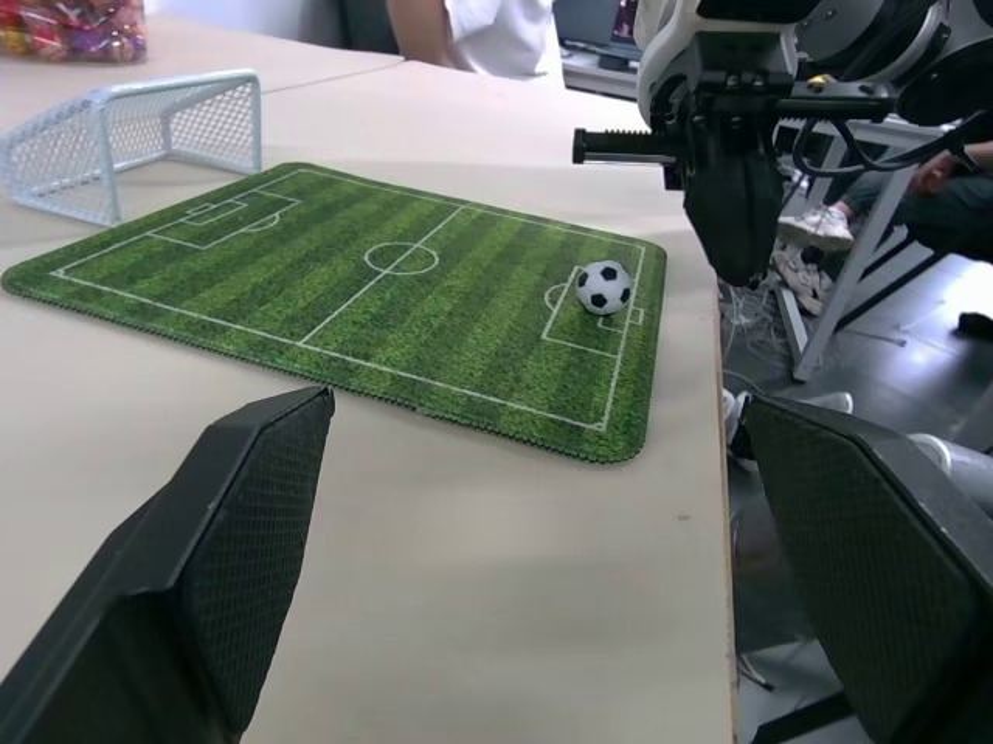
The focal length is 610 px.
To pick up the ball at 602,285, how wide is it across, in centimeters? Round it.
2 cm
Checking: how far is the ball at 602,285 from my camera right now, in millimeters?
253 mm
